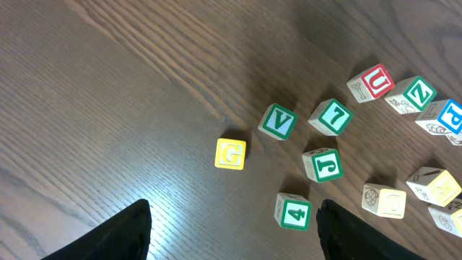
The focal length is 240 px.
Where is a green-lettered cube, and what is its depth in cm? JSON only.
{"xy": [292, 210], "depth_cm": 24.7}
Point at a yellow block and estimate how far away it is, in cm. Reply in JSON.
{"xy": [229, 155], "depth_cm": 24.5}
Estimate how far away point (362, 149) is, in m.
0.28
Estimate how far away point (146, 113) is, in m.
0.27
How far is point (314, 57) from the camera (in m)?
0.28
